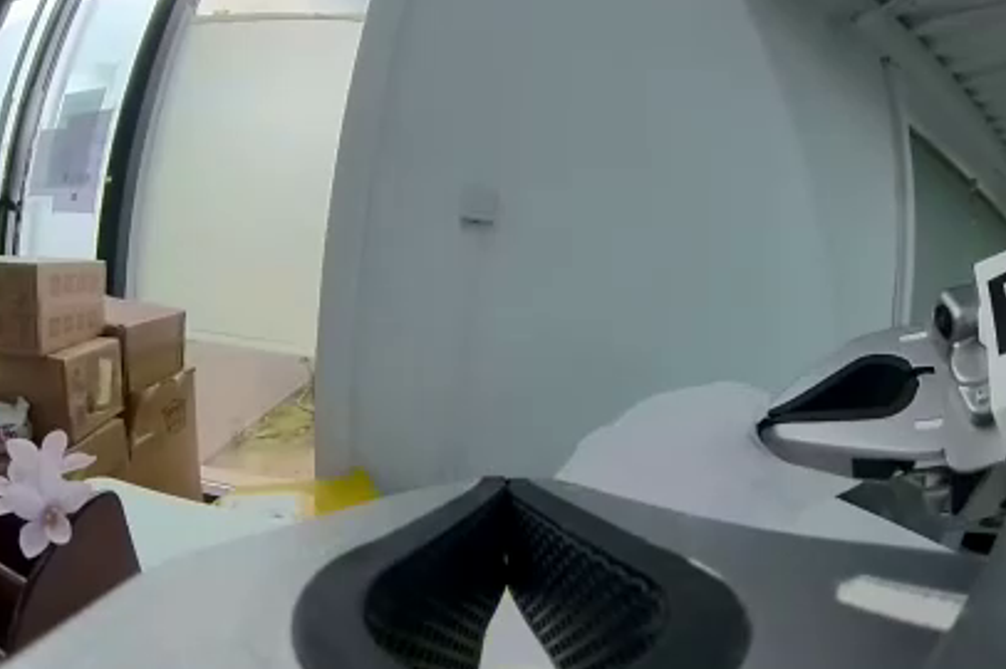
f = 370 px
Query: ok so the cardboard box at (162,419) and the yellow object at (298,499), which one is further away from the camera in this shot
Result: The cardboard box.
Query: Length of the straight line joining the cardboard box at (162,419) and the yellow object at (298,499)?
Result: 51.9 cm.
